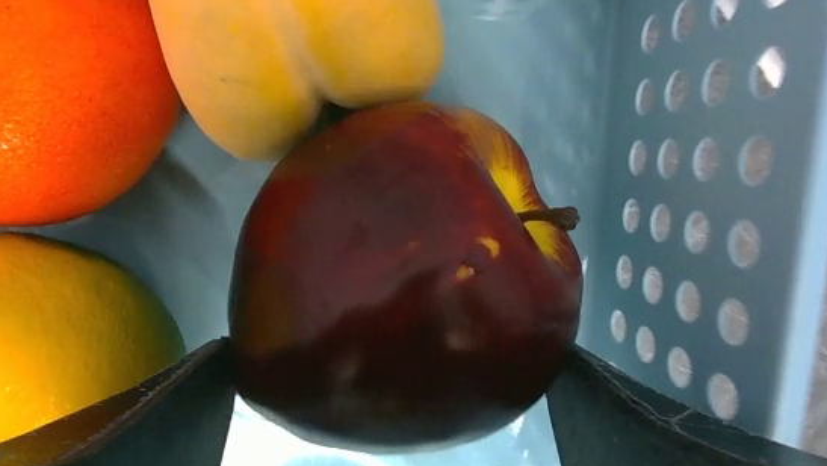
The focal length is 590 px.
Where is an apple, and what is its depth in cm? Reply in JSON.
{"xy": [404, 309], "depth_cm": 10.3}
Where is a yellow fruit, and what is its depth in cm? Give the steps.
Pixel: (283, 12)
Opposite edges: (159, 37), (443, 37)
Apparent size = 443 − 159 = 284 px
True size ≈ 5.8 cm
Depth = focal length × true size ÷ apparent size = 590 × 5.8 ÷ 284 = 12.0 cm
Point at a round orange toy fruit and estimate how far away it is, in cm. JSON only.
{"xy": [49, 103], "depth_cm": 12.2}
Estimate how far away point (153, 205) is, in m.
0.18
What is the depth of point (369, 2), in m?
0.11
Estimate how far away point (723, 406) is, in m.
0.12
